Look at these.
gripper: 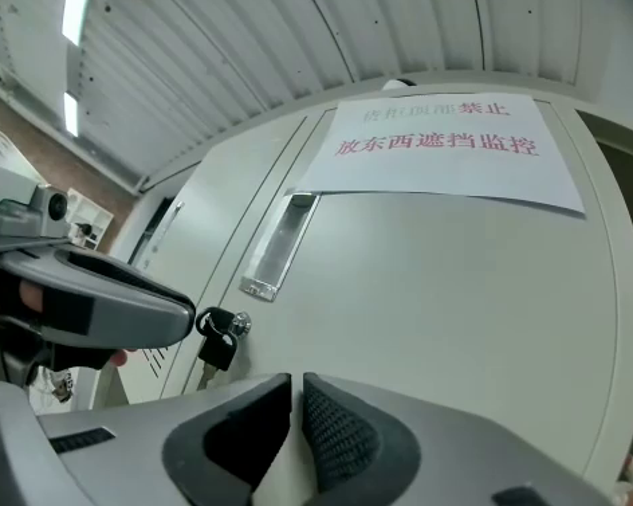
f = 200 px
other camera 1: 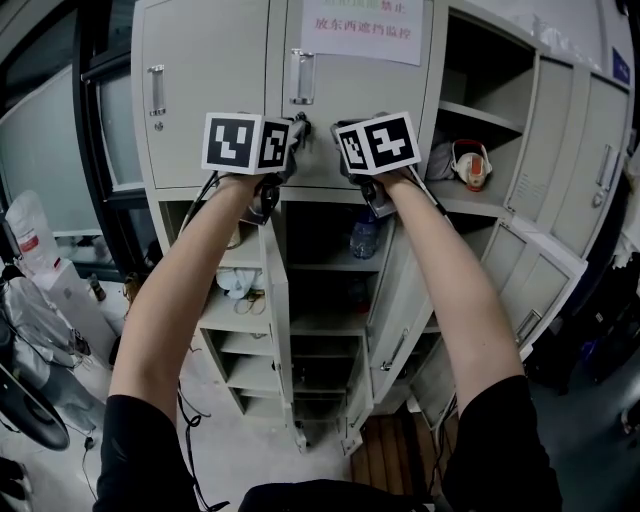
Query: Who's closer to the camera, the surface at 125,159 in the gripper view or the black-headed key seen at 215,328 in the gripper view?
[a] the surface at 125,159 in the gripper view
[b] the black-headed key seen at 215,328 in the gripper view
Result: [b]
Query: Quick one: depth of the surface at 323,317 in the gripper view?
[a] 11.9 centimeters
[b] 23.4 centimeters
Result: [a]
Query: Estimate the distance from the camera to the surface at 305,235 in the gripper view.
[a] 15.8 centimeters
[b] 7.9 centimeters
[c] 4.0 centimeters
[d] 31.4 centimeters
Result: [a]
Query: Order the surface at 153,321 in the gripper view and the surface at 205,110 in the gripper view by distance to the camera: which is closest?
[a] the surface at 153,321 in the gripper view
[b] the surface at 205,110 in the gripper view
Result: [a]
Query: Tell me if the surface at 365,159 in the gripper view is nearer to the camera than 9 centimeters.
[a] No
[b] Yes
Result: [a]
